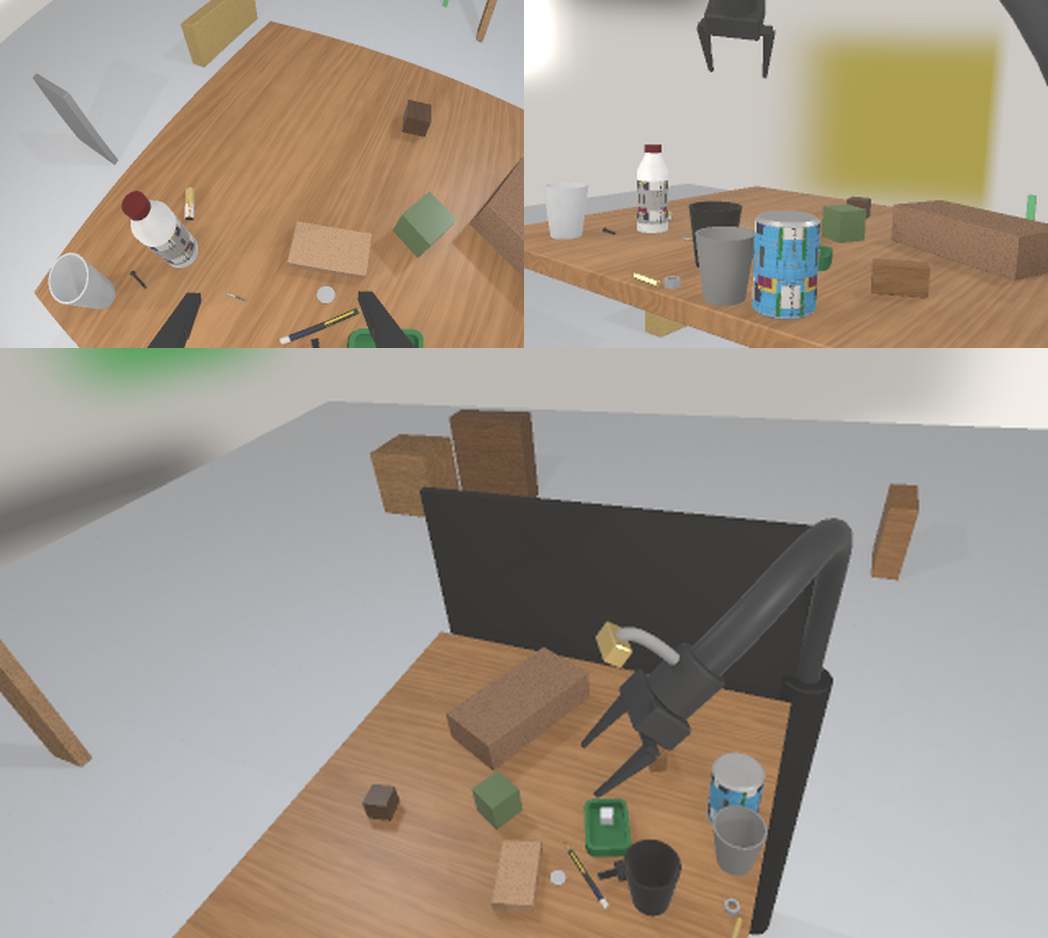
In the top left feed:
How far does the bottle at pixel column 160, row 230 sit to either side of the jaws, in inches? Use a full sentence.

To line the gripper up with the bottle at pixel column 160, row 230, it needs to move 5.2 inches left.

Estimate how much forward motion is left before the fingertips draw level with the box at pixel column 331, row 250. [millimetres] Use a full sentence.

Ignoring sideways offset, the box at pixel column 331, row 250 is ahead of the fingertips along the tool axis by 250 millimetres.

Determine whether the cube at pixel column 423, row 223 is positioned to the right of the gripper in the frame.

yes

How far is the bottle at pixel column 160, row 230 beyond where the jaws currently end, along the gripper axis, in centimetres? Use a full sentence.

Moving straight along its axis, the tool tip reaches the level of the bottle at pixel column 160, row 230 after 19.5 centimetres.

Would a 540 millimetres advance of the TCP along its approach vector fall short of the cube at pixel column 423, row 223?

no

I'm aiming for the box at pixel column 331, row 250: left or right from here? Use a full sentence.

To center on the box at pixel column 331, row 250, the arm must translate right.

